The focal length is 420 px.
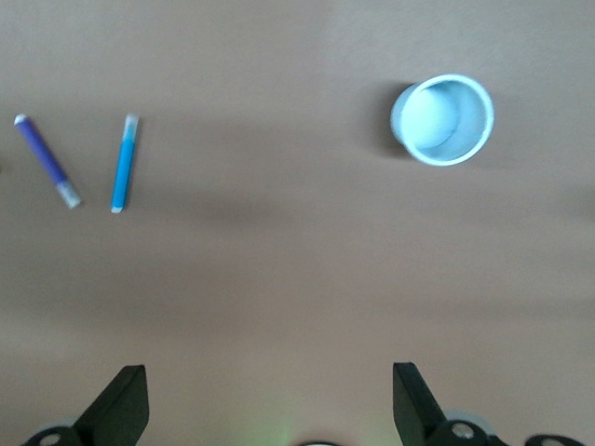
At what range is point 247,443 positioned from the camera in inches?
27.44

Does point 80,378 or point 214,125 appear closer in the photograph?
point 214,125

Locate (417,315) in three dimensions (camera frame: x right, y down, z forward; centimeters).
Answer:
(17.0, 13.2, 59.4)

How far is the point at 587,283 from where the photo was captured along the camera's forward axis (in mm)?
557

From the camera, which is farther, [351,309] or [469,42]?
[351,309]

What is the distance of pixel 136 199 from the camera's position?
57.3 cm

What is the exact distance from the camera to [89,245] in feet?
1.975

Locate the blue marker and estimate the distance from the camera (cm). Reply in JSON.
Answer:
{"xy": [124, 163], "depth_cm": 54.7}

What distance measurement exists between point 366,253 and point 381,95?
20.7 cm

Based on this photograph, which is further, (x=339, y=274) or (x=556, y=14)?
(x=339, y=274)

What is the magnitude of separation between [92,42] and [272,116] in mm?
240

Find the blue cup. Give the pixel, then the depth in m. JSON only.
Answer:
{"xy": [443, 118], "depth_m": 0.502}

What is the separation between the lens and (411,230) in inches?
21.83

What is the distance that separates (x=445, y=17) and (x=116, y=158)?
44.5cm

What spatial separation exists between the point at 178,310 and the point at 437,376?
1.311 feet

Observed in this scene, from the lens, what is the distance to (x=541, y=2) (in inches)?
17.98

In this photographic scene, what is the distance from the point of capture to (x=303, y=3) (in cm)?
47.7

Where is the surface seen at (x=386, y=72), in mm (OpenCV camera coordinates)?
(106, -179, 494)

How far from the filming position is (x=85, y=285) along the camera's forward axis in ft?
2.048
